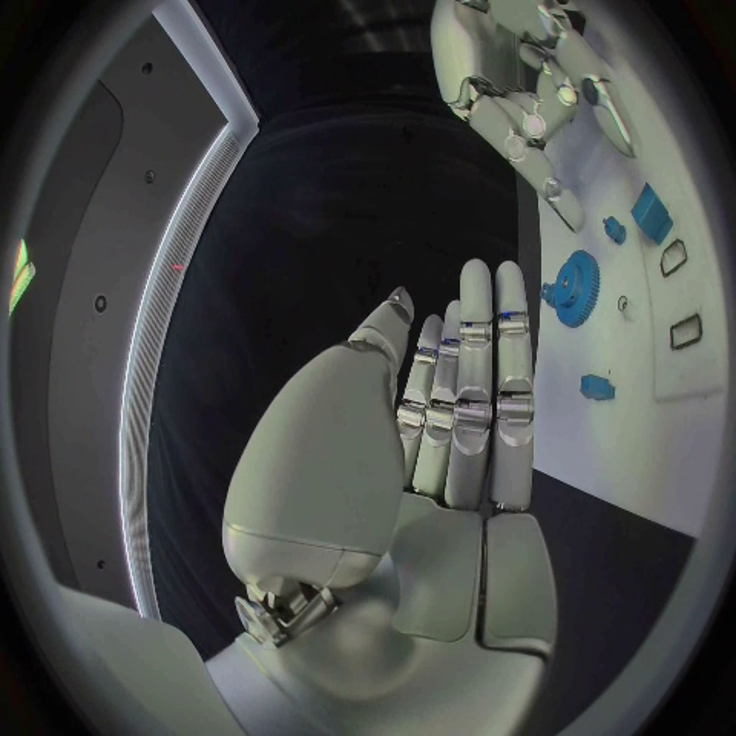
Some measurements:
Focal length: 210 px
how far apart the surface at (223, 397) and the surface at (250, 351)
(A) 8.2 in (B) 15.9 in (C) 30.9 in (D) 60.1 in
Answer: (A)
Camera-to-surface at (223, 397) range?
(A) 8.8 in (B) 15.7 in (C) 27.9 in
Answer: (C)
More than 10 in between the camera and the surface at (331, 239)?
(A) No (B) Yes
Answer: (B)
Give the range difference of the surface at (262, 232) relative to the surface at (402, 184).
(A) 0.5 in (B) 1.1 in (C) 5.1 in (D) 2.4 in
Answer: (C)
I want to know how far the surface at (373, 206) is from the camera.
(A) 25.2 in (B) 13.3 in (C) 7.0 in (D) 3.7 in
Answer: (A)
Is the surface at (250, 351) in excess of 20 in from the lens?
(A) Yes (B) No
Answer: (A)
